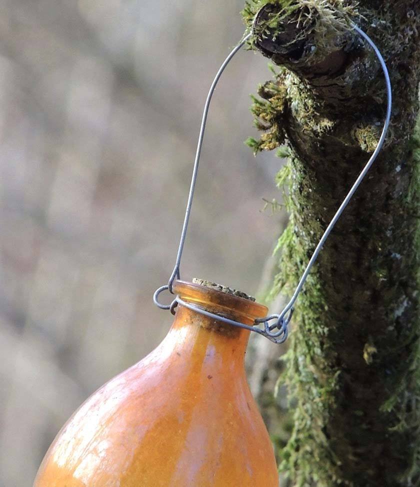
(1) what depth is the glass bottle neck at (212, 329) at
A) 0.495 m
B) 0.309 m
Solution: B
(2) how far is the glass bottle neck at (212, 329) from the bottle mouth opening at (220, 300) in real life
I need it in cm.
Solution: 1.3 cm
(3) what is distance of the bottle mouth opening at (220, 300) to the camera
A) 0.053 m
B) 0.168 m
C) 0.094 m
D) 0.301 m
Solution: D
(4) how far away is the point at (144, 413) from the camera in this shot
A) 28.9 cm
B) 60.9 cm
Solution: A
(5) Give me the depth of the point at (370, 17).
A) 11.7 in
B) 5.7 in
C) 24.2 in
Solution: A
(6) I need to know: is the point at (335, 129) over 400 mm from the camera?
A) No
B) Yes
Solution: A
